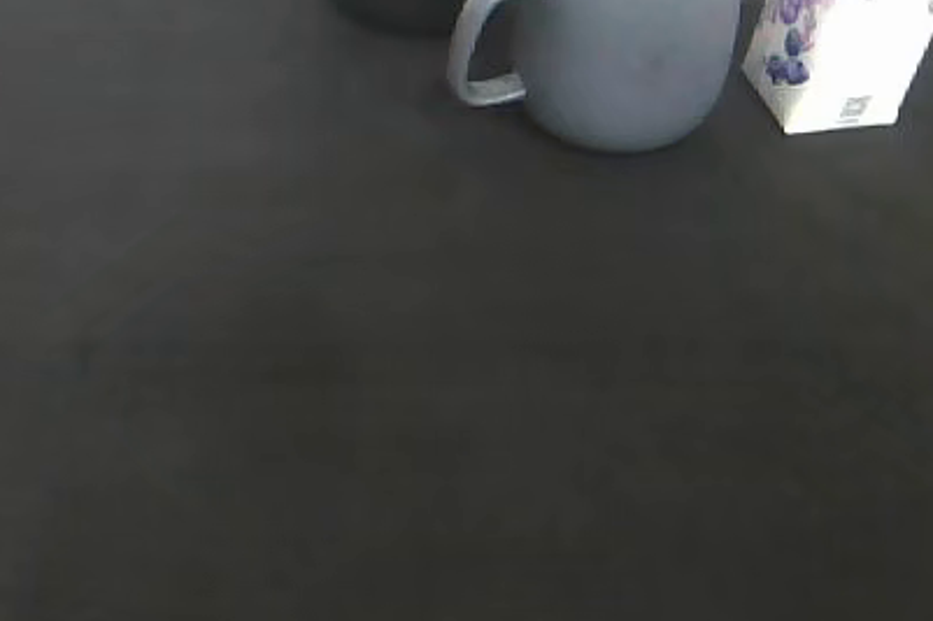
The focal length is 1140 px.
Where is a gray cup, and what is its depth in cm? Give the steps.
Location: (629, 15)
Endpoints: (454, 31), (736, 31)
Size in the image = 736 - 454 = 282 px
Physical size ≈ 11.0 cm
Distance from the camera = focal length × physical size / size in the image = 1140 × 11.0 / 282 = 44.5 cm
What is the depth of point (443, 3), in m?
0.535
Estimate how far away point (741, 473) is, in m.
0.367
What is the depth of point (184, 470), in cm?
36.5
